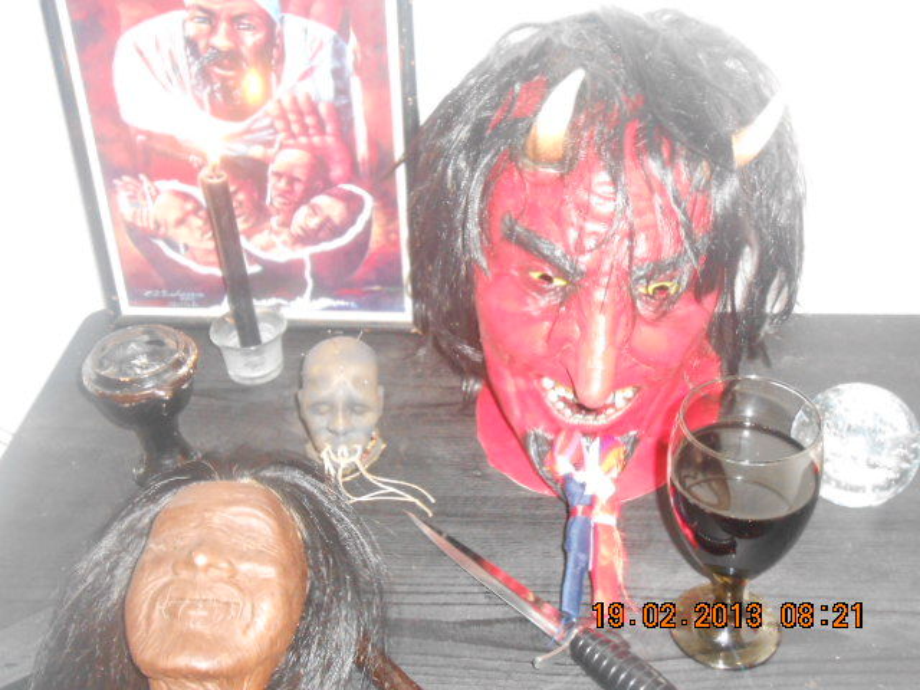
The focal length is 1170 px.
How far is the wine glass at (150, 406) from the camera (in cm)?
81.4
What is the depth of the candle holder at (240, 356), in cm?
91.7
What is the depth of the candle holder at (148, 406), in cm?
81.4
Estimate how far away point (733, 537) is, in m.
0.611
